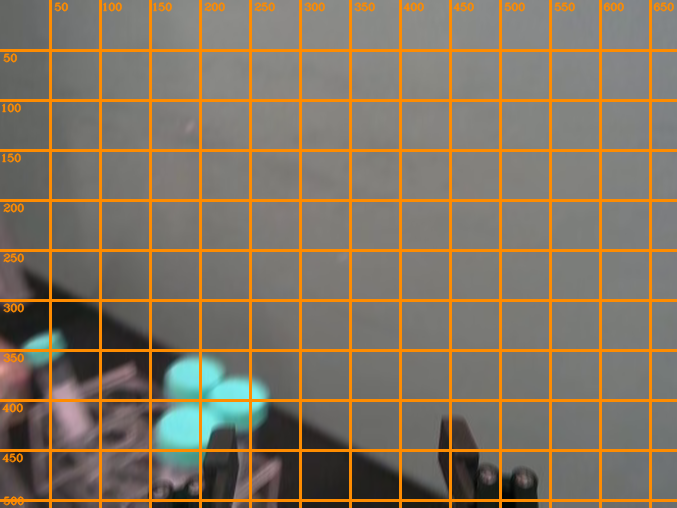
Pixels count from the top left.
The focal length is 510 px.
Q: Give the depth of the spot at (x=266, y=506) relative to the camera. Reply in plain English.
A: From the viewpoint of this photo, the spot at (x=266, y=506) is 330 mm away.
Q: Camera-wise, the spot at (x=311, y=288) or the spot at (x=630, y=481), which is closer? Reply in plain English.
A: The nearer to the camera, of the spot at (x=311, y=288) and the spot at (x=630, y=481), is the spot at (x=630, y=481).
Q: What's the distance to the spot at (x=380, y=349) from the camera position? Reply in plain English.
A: The spot at (x=380, y=349) is at a depth of 738 mm.
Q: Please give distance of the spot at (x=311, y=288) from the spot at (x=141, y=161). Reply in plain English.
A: A straight line from the spot at (x=311, y=288) to the spot at (x=141, y=161) would be 404 mm long.
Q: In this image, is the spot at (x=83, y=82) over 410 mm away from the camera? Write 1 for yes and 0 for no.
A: 1
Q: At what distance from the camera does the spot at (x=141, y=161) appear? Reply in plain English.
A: The spot at (x=141, y=161) sits 899 mm from the camera.
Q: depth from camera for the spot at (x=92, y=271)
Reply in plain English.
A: Measured from the camera, the spot at (x=92, y=271) is 1072 mm away.
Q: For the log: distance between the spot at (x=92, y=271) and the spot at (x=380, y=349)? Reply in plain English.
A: Taking depth into account, the spot at (x=92, y=271) and the spot at (x=380, y=349) are 691 mm apart.
